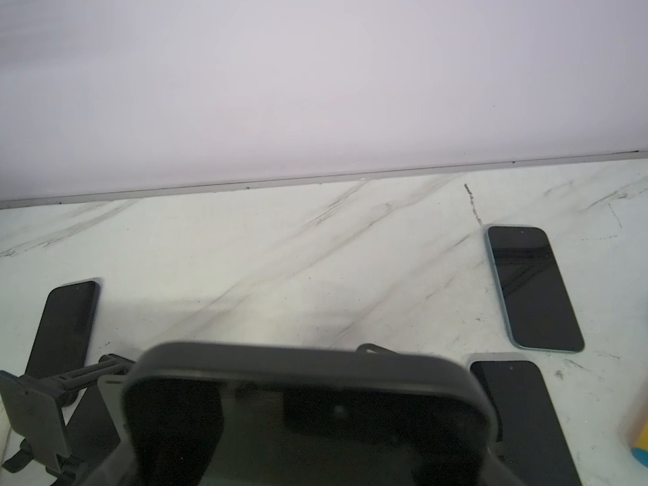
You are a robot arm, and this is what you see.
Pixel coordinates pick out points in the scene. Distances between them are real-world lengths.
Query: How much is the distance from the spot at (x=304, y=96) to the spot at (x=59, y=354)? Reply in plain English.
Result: Around 439mm, point to point.
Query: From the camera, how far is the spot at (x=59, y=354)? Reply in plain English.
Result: Close to 343mm.
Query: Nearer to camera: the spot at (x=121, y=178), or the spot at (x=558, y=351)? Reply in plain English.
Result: The spot at (x=558, y=351) is the nearer one.
